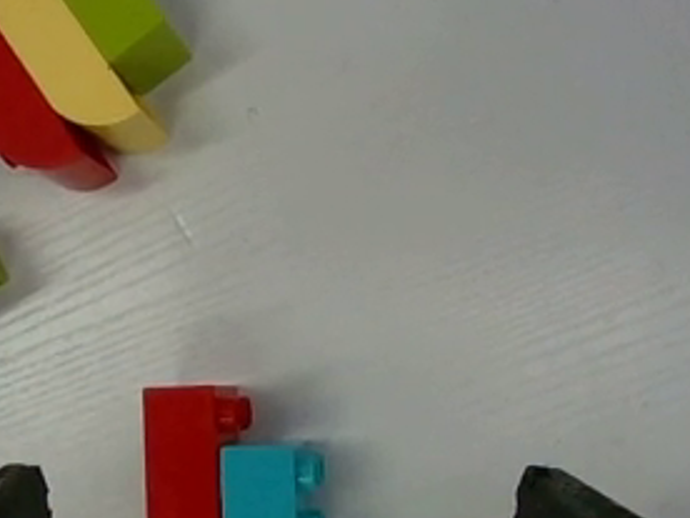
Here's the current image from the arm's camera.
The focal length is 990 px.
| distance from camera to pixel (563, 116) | 28.1 cm |
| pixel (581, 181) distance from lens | 27.8 cm |
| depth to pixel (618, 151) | 27.8 cm |
